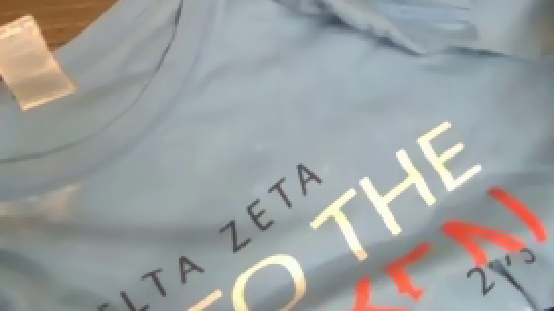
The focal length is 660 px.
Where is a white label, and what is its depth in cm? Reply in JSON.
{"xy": [23, 64], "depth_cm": 32.3}
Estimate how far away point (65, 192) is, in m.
0.312
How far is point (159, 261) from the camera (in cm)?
31.4
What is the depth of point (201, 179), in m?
0.325
